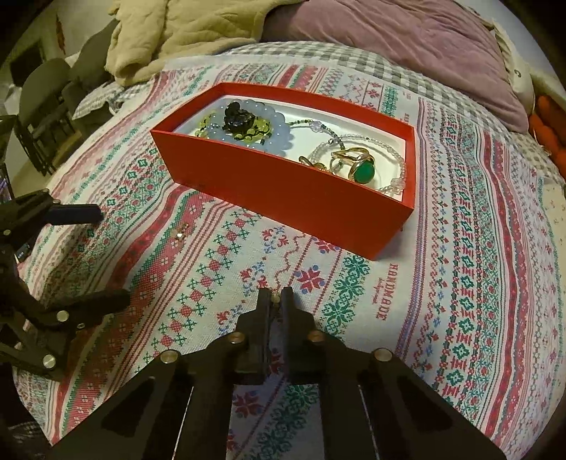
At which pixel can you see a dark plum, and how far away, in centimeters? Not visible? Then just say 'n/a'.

n/a

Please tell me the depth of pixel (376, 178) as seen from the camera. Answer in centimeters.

13.0

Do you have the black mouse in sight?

nope

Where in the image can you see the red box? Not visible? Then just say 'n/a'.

(283, 197)

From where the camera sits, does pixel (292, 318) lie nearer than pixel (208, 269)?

yep

